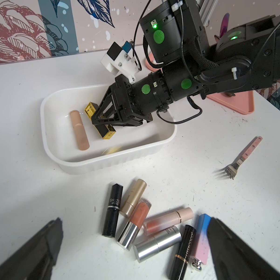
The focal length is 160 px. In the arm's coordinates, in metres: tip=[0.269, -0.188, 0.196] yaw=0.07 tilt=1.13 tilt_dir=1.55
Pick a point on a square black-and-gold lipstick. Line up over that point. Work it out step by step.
Square black-and-gold lipstick: at (107, 132)
Where the gripper would land: (111, 249)
Error right in the image ~ -0.025 m
Error up in the image ~ 0.172 m
Image right, in the arm's axes = (cos(yaw), sin(yaw)) = (cos(0.07), sin(0.07)) = (0.998, 0.070)
Image up, in the arm's axes = (-sin(yaw), cos(yaw)) = (-0.070, 0.998)
Move = error right * image right + error up * image up = -0.025 * (0.998, 0.070) + 0.172 * (-0.070, 0.998) = (-0.037, 0.170) m
New position = tip + move = (0.269, -0.188) + (-0.037, 0.170) = (0.232, -0.018) m
Distance to move = sqrt((-0.037)**2 + 0.170**2) = 0.174 m
Already lined up (within 0.02 m)? 0.174 >= 0.02, so no
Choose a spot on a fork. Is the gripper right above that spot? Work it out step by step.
Fork: at (239, 160)
Where the gripper would land: (111, 249)
Error right in the image ~ 0.292 m
Error up in the image ~ 0.172 m
Image right, in the arm's axes = (cos(yaw), sin(yaw)) = (cos(0.07), sin(0.07)) = (0.998, 0.070)
Image up, in the arm's axes = (-sin(yaw), cos(yaw)) = (-0.070, 0.998)
Move = error right * image right + error up * image up = 0.292 * (0.998, 0.070) + 0.172 * (-0.070, 0.998) = (0.279, 0.192) m
New position = tip + move = (0.269, -0.188) + (0.279, 0.192) = (0.548, 0.004) m
Distance to move = sqrt(0.279**2 + 0.192**2) = 0.339 m
Lined up (within 0.02 m)? 0.339 >= 0.02, so no
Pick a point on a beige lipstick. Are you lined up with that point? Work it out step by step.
Beige lipstick: at (79, 129)
Where the gripper would land: (111, 249)
Error right in the image ~ -0.083 m
Error up in the image ~ 0.188 m
Image right, in the arm's axes = (cos(yaw), sin(yaw)) = (cos(0.07), sin(0.07)) = (0.998, 0.070)
Image up, in the arm's axes = (-sin(yaw), cos(yaw)) = (-0.070, 0.998)
Move = error right * image right + error up * image up = -0.083 * (0.998, 0.070) + 0.188 * (-0.070, 0.998) = (-0.096, 0.182) m
New position = tip + move = (0.269, -0.188) + (-0.096, 0.182) = (0.173, -0.006) m
Distance to move = sqrt((-0.096)**2 + 0.182**2) = 0.206 m
Lined up (within 0.02 m)? 0.206 >= 0.02, so no
